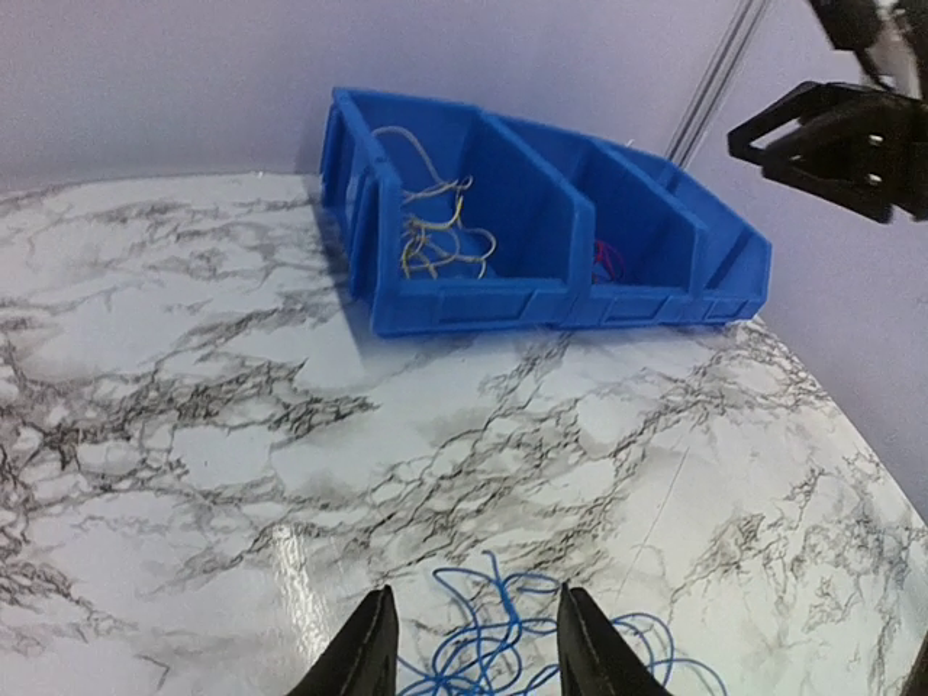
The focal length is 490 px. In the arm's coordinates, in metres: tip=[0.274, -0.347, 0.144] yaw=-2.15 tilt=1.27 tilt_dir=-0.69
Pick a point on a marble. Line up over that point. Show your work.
Marble: pixel (226, 463)
Spot straight below the gripper: (380, 690)
Offset right in the picture ≈ -0.096 m
Offset up in the picture ≈ 0.102 m
Picture right, in the arm's axes = (cos(yaw), sin(yaw)) = (cos(-2.15), sin(-2.15)) = (-0.547, -0.837)
Picture up, in the arm's axes = (-sin(yaw), cos(yaw)) = (0.837, -0.547)
Move = offset right × picture right + offset up × picture up = -0.096 × (-0.547, -0.837) + 0.102 × (0.837, -0.547) = (0.138, 0.025) m
Goal = tip + move = (0.274, -0.347) + (0.138, 0.025) = (0.412, -0.322) m
Length of the move = √(0.138² + 0.025²) = 0.140 m
Lined up before moving (within 0.02 m)? 0.140 ≥ 0.02, so no
